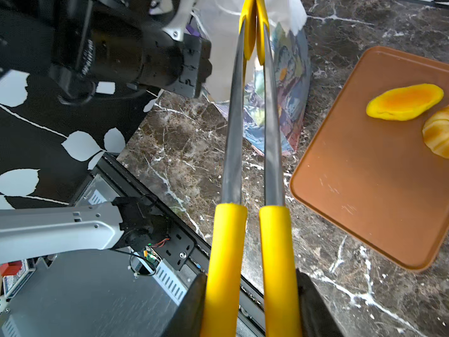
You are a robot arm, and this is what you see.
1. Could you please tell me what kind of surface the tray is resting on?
A dark, marble-patterned surface with pale veins
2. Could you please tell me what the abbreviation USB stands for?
Universal Serial Bus
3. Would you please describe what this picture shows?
A gripper with yellow-covered metal fingers reaches over a marbled surface, with a brown tray holding yellowish items on the right, a patterned plastic bag near the top and robotic equipment on the left.
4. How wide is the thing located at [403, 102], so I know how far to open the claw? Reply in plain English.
About 62 millimeters, judging by the image.
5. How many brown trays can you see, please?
There is one brown tray.
